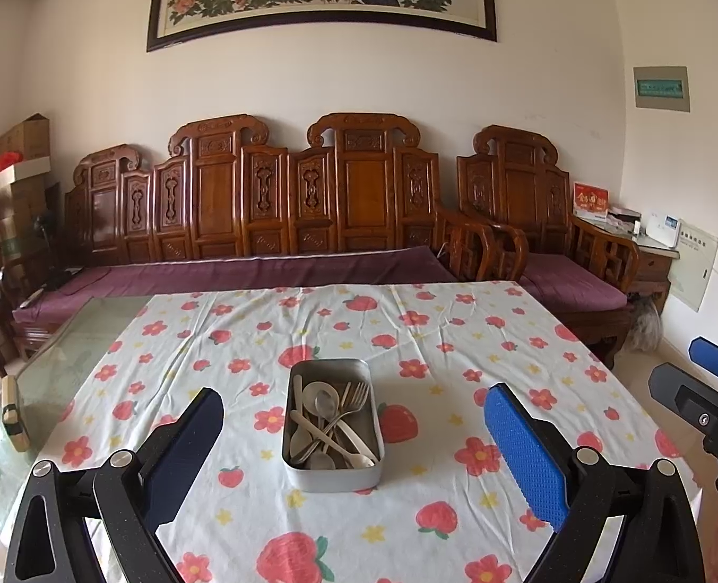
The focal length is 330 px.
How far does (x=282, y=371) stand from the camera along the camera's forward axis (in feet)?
1.84

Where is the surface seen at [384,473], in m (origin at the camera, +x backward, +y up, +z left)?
(-0.374, -0.234, -0.034)

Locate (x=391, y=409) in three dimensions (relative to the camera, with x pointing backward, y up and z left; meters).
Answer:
(-0.481, -0.182, -0.050)

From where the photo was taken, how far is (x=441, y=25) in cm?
117.6

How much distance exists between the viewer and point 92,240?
135.4 cm

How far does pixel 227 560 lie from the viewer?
24.4 cm

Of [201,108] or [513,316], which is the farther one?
[201,108]

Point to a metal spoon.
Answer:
(325, 406)

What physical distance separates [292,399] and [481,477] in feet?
0.95

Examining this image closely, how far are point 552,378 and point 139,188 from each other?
6.011 ft

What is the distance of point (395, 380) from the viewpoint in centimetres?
54.3

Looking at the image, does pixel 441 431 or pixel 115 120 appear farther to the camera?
pixel 115 120

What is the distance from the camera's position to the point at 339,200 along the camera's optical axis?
4.714 ft

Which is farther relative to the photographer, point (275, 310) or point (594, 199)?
point (594, 199)

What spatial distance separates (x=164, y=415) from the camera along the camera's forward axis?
43.5cm

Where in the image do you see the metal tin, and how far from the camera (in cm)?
[333, 459], 39.1 cm

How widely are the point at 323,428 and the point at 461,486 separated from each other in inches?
8.20

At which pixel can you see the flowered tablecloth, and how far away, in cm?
(461,334), 67.3 cm

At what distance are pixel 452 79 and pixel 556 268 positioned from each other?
103.3 cm

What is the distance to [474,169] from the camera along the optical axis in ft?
4.77
